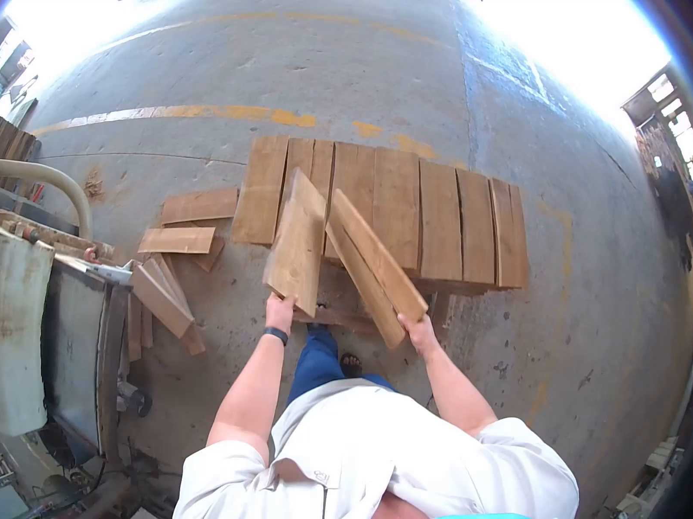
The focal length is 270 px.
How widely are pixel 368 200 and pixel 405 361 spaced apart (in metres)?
0.941

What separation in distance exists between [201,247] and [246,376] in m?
1.127

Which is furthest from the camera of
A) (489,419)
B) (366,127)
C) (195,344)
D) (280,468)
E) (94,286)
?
(366,127)

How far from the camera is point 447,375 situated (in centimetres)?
51.2

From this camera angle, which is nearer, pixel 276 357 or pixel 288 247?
pixel 276 357

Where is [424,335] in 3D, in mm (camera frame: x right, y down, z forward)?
(189, 179, 604)

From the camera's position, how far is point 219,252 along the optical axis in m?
1.405

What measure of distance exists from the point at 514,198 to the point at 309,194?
104.5cm

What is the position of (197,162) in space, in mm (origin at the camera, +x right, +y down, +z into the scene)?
(-991, -675, 1516)

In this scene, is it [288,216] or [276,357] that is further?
[288,216]

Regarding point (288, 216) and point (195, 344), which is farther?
point (195, 344)

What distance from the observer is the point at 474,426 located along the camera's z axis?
0.386 meters

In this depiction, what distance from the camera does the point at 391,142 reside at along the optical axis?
1718 millimetres

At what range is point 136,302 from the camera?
1.158 meters

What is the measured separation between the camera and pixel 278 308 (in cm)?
56.9

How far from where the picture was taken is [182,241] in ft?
4.313

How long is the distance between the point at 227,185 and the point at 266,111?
0.660m

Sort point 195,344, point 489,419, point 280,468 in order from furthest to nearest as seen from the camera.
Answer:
point 195,344
point 489,419
point 280,468

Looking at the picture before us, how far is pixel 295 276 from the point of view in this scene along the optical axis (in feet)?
2.190

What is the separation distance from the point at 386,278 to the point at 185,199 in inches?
54.45

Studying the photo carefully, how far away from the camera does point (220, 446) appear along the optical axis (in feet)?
0.893

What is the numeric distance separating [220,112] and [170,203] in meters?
0.808

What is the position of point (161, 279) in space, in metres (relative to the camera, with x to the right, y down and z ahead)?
(-1.039, 0.103, 1.237)
